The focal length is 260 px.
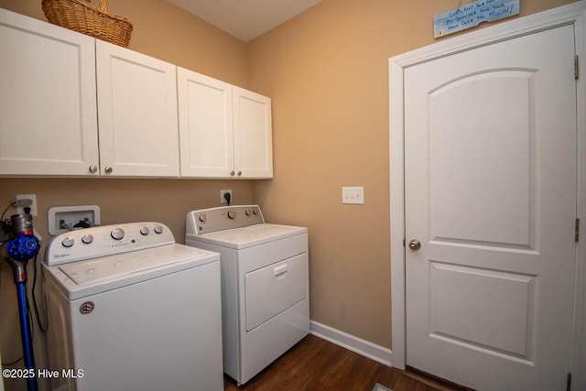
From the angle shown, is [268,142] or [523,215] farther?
[268,142]

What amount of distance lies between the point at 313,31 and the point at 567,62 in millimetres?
1578

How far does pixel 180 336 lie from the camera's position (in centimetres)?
128

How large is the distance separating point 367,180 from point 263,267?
3.09 ft

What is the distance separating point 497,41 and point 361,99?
779mm

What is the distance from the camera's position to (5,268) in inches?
52.9

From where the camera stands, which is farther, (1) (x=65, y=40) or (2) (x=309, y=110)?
(2) (x=309, y=110)

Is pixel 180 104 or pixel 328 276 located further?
pixel 328 276

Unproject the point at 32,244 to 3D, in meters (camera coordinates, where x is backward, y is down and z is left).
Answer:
(-1.21, 0.23, 1.21)

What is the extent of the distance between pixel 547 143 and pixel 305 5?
1.88m

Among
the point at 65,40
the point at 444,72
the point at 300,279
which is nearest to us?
the point at 65,40

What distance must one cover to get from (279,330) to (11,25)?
215 cm

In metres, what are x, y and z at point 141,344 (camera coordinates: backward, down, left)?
(-1.14, 0.65, 0.66)

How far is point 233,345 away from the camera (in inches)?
64.0

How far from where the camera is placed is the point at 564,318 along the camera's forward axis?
4.25 feet

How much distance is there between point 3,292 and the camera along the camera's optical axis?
134 cm

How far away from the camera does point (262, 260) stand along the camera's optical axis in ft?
5.58

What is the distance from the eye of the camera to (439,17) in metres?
1.52

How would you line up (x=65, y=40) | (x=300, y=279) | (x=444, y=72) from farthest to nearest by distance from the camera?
(x=300, y=279)
(x=444, y=72)
(x=65, y=40)

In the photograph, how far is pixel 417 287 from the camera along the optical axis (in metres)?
1.69

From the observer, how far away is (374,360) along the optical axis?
1.84 metres

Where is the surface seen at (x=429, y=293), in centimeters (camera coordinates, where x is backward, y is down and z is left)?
(-165, 62, -87)

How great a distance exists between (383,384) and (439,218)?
1093 millimetres
